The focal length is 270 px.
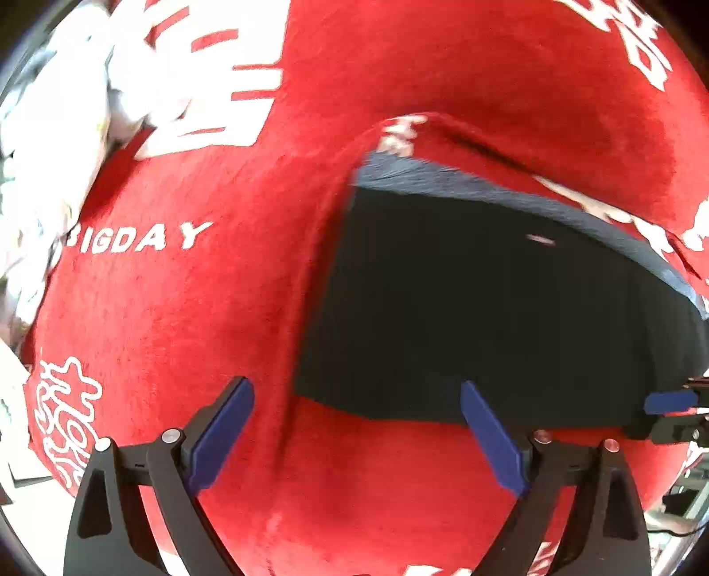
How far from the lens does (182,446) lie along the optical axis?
6.1 cm

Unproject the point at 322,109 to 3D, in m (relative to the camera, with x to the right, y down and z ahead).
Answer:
(-0.036, -0.209, 0.243)

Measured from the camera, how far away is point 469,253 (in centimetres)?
17.8

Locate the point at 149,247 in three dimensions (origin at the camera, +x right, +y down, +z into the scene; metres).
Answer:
(-0.174, -0.046, 0.180)

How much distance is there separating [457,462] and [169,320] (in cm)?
22.3

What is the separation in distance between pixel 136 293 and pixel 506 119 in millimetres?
380

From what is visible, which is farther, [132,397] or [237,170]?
[237,170]

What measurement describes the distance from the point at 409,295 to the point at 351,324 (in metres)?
0.041

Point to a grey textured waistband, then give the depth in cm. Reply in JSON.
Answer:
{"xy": [473, 185], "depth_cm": 18.9}

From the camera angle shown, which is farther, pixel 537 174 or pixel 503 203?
pixel 537 174

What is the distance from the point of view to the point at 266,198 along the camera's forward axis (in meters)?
0.209

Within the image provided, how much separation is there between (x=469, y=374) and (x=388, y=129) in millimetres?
221

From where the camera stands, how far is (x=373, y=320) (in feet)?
0.547

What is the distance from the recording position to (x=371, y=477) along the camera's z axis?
147 millimetres

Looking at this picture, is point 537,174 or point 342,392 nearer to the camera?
point 342,392

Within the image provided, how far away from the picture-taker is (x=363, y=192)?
0.644 ft

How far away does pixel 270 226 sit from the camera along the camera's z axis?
20.1 centimetres

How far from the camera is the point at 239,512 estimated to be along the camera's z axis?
13.8 cm
